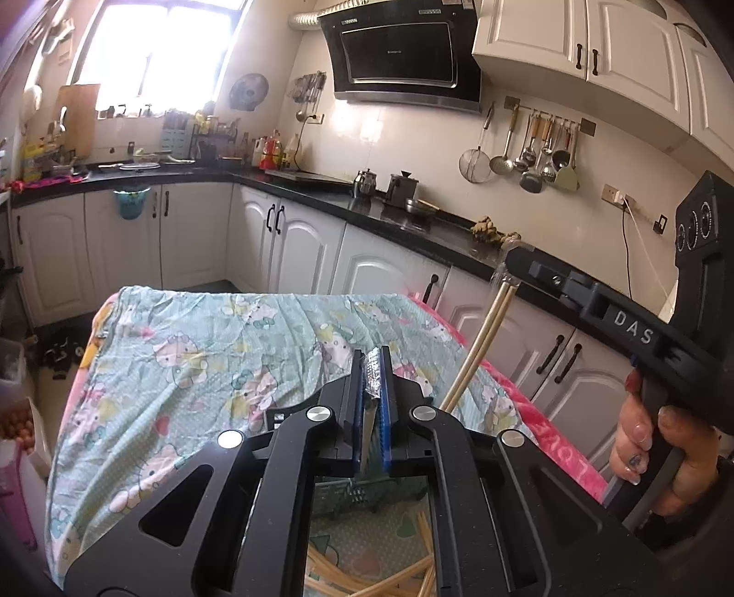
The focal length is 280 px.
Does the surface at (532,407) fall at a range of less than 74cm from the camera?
Yes
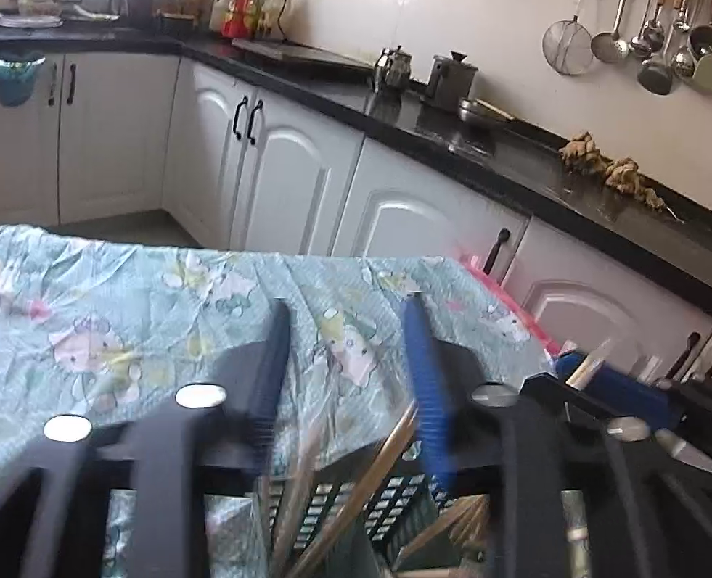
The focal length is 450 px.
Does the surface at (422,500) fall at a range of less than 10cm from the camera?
No
